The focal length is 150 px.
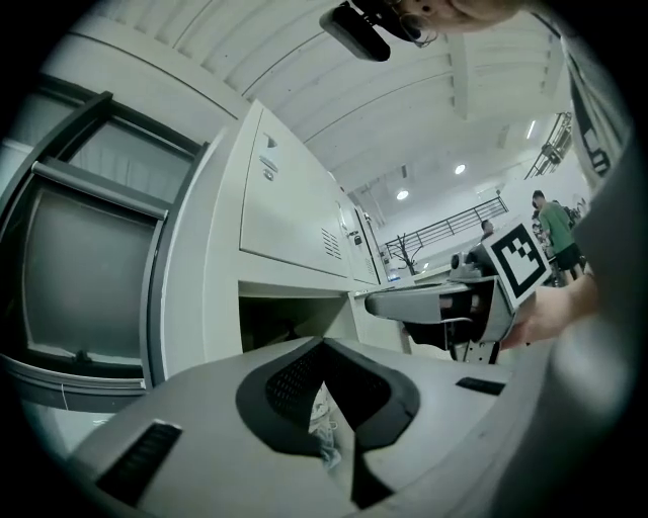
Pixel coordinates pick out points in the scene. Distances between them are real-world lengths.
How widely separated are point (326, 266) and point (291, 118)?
149.9 cm

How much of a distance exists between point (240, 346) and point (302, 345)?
53 millimetres

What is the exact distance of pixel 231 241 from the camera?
0.13 metres

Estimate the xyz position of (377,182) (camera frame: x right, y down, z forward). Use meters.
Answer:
(1.724, -2.482, 4.491)

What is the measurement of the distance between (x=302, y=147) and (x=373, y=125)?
1390 millimetres

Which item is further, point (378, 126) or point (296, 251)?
point (378, 126)

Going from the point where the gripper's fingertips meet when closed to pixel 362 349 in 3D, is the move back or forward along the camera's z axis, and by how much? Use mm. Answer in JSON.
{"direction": "back", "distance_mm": 21}

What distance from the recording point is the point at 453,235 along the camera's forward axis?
16.343 ft

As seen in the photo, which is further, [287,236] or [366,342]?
[366,342]

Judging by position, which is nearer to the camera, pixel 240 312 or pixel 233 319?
pixel 233 319

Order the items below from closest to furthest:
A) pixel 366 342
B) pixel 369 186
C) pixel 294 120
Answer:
pixel 366 342
pixel 294 120
pixel 369 186

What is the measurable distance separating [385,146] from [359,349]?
195.8cm

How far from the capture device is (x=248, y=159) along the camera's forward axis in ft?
0.61

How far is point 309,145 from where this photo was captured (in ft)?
4.38

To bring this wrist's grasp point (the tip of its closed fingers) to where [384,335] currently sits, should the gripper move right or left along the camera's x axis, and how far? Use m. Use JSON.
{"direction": "right", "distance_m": 0.118}

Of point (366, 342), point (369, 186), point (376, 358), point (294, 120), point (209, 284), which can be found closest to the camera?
point (376, 358)

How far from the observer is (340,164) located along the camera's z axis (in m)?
1.62

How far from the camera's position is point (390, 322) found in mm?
291

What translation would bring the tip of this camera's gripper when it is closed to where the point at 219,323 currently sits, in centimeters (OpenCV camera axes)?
(-8.6, -0.5, -1.3)

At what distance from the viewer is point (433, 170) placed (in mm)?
4000

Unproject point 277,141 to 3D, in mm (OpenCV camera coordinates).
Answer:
(-102, -265, 284)

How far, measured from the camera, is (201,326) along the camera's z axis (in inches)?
3.40

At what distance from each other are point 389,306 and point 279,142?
38.4 centimetres

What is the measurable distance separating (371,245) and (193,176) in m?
1.09

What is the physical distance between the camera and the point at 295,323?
1.338ft

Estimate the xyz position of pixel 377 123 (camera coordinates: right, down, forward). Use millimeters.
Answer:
(534, -1358, 1187)

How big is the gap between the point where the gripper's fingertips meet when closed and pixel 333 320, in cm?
25.7
